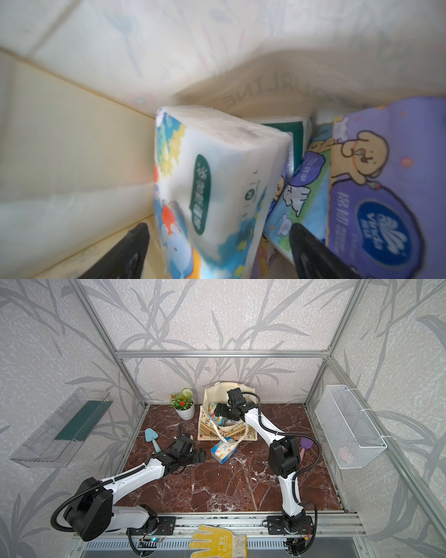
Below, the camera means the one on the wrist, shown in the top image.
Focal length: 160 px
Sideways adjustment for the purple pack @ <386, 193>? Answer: Roughly 3.3 inches right.
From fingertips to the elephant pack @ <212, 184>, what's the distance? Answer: About 1.4 inches straight-line.
